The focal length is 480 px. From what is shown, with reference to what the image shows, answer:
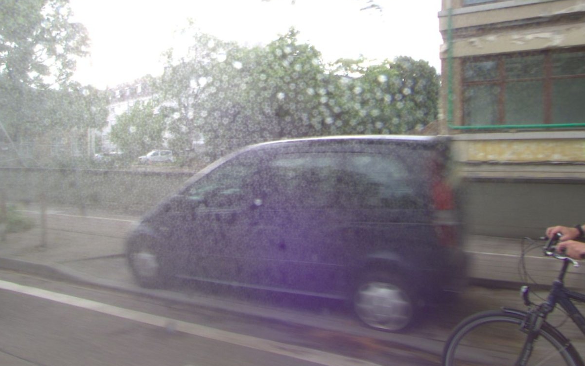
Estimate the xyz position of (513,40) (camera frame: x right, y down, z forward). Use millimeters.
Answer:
(7266, -4531, 16513)

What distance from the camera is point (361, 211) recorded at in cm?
464

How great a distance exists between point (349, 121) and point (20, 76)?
4285cm

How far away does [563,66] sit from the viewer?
1814 centimetres

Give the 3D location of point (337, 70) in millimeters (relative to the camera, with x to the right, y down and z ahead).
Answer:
(5864, -14351, 63868)

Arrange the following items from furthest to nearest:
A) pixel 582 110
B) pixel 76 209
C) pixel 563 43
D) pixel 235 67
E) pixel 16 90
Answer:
1. pixel 235 67
2. pixel 16 90
3. pixel 582 110
4. pixel 563 43
5. pixel 76 209

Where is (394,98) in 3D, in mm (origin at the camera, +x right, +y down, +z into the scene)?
(14494, -11759, 70607)

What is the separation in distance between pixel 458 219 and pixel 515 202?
14.9 ft

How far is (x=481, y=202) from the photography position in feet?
28.5

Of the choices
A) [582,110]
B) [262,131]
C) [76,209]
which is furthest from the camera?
[262,131]

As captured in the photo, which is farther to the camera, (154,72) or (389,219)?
(154,72)

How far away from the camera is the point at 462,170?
17.5ft

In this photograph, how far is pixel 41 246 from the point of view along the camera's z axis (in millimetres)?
7565

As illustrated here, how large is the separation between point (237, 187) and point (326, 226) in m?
2.39

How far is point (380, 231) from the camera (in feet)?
15.1

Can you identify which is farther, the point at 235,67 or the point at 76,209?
the point at 235,67

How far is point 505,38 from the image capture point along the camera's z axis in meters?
16.6

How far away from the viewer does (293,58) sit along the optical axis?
39478mm

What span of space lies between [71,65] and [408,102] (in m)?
47.2

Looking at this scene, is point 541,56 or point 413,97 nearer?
point 541,56

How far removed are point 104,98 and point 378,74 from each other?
39100mm

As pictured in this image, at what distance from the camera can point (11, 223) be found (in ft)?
29.8

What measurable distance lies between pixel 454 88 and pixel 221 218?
1418cm
